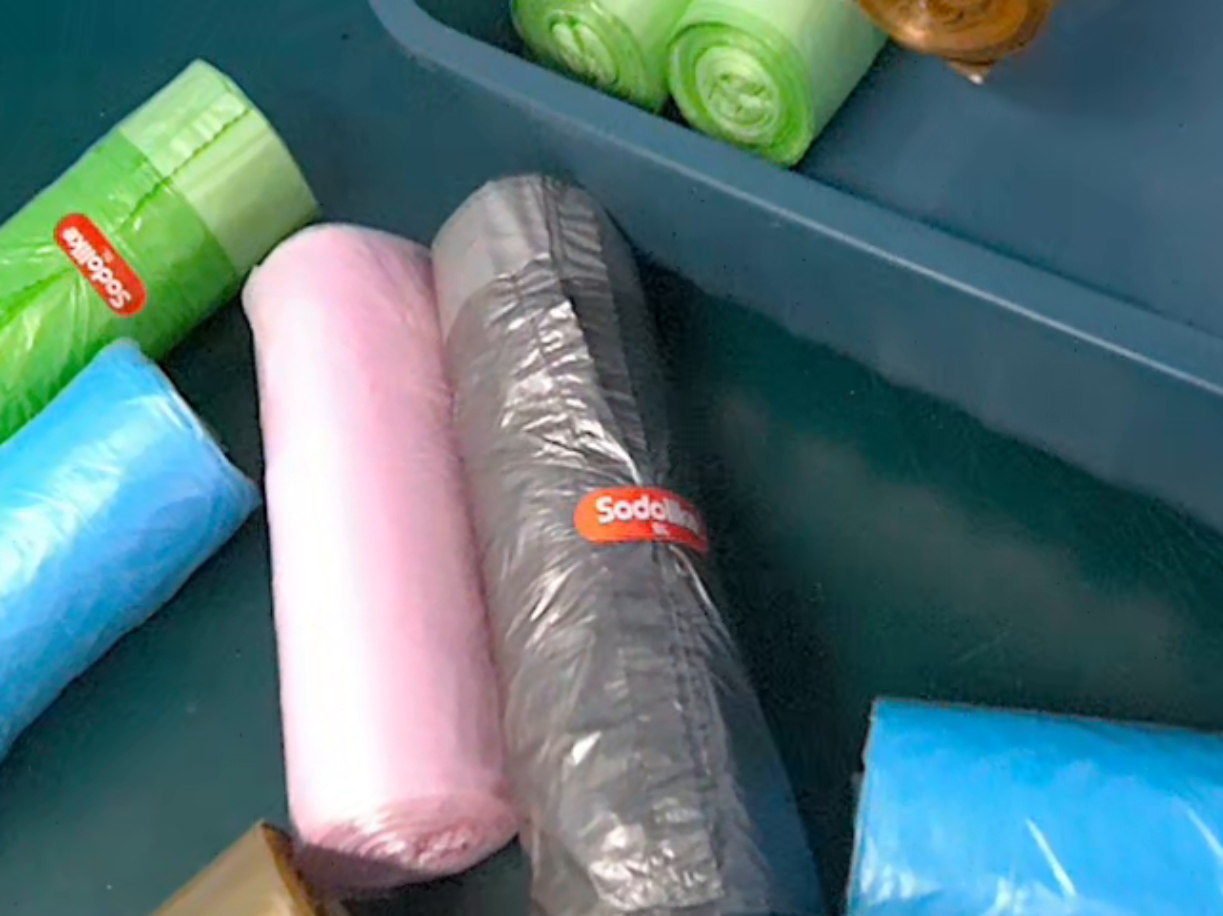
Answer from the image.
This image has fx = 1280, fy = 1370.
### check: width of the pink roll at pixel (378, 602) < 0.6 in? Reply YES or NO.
NO.

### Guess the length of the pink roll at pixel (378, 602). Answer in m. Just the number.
0.134

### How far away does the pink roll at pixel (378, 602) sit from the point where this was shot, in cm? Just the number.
24.2

